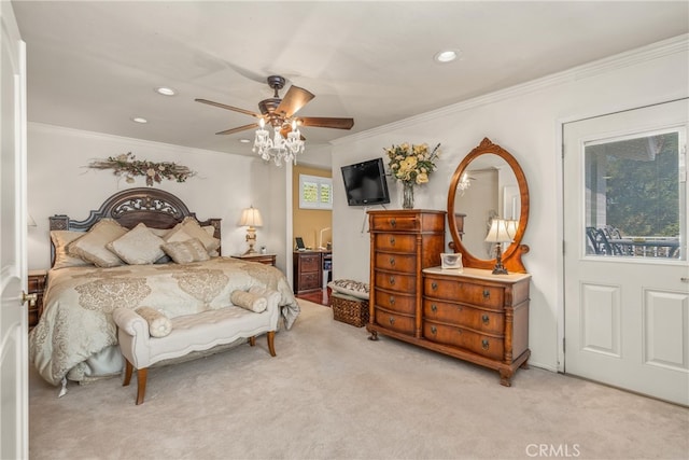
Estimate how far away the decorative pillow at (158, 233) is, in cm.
475.8
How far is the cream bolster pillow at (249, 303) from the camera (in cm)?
320.1
